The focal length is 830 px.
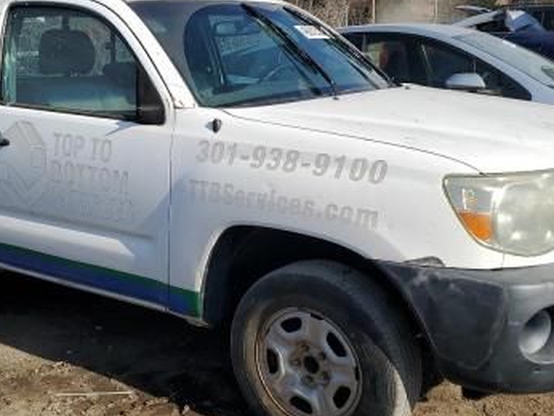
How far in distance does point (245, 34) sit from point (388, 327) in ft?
5.58

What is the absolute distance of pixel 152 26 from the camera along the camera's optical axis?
12.1 ft

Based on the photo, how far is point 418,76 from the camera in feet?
22.6

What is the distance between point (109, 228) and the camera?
372cm

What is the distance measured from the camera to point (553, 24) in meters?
14.4

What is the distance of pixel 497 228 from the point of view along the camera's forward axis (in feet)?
9.46

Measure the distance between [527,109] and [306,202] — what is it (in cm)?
136

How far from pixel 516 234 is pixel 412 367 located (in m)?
0.63

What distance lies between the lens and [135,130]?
3.56 metres

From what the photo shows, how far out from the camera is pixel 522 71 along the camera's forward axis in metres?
6.58

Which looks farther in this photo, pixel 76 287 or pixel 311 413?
pixel 76 287

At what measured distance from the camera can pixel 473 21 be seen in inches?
400

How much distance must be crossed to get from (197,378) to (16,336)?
48.0 inches

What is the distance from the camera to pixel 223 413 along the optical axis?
3.73 metres

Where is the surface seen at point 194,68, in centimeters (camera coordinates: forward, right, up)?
(366, -36, 62)

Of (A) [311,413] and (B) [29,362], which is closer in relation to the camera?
(A) [311,413]

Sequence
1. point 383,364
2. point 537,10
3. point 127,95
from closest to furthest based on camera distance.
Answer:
point 383,364 → point 127,95 → point 537,10

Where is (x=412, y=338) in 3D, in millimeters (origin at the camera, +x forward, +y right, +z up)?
(3179, 507, -492)

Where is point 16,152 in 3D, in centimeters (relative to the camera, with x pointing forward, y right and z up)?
(397, -126, 27)

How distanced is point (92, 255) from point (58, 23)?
1158 mm

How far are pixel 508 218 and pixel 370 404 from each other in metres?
0.86

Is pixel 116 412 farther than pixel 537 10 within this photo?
No

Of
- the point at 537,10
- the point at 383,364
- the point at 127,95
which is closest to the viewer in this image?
the point at 383,364
